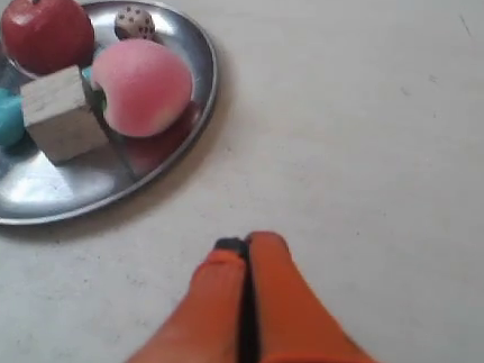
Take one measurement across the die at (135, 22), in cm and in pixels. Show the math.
Real size ~ 3.5 cm
Opposite edges: (115, 22), (153, 22)
Size in the image = 153 - 115 = 38 px
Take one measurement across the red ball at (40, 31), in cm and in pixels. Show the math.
Real size ~ 7.6 cm
Opposite edges: (1, 41), (88, 20)
Size in the image = sqrt((88 - 1)**2 + (41 - 20)**2) = 89 px
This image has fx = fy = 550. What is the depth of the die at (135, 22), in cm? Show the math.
Distance = focal length * real size / size in the image = 550 * 3.5 / 38 = 50.7 cm
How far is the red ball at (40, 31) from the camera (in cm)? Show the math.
Distance = focal length * real size / size in the image = 550 * 7.6 / 89 = 47.0 cm
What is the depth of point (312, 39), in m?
0.509
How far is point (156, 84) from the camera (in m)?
0.426
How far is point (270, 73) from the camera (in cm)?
49.1
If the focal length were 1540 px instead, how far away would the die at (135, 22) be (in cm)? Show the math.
Distance = focal length * real size / size in the image = 1540 * 3.5 / 38 = 141.8 cm
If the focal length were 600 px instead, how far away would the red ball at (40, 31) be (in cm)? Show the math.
Distance = focal length * real size / size in the image = 600 * 7.6 / 89 = 51.2 cm
